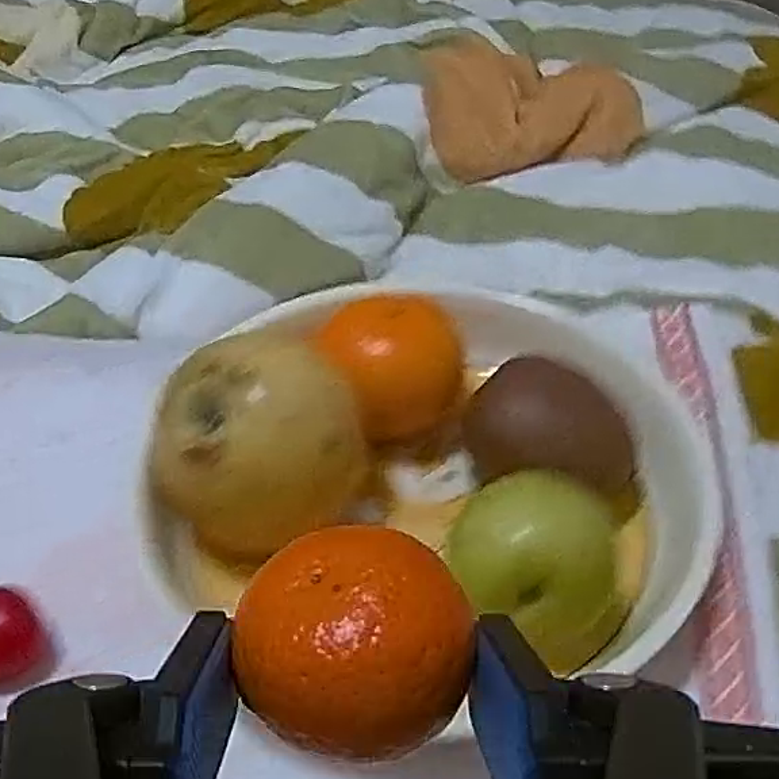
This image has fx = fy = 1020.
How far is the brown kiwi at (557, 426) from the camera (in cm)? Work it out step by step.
Real size ≈ 5.9 cm
Opposite edges: (466, 410), (635, 440)
Apparent size = sqrt((635 - 466)^2 + (440 - 410)^2) = 172 px
Distance from the camera = focal length * real size / apparent size = 1020 * 5.9 / 172 = 35.0 cm
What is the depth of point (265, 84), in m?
0.97
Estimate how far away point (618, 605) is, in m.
0.32
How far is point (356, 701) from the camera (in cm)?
12.3
